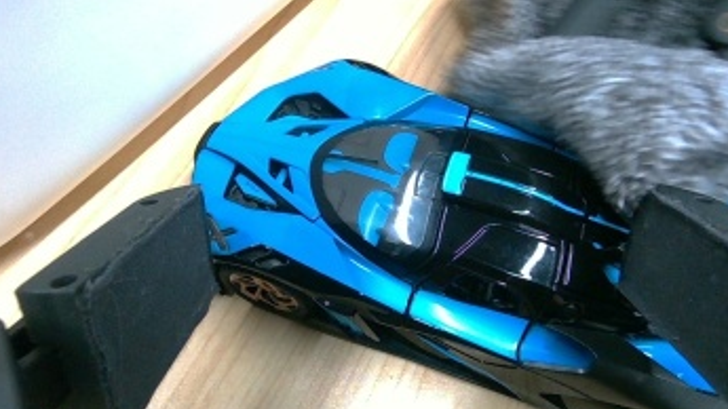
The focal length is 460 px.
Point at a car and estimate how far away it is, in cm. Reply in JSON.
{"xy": [414, 228], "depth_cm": 9.6}
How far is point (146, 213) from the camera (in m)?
0.071
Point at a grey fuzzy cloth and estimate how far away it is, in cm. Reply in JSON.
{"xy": [693, 117], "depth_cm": 9.2}
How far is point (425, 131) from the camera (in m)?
0.101
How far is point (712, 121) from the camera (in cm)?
9.1
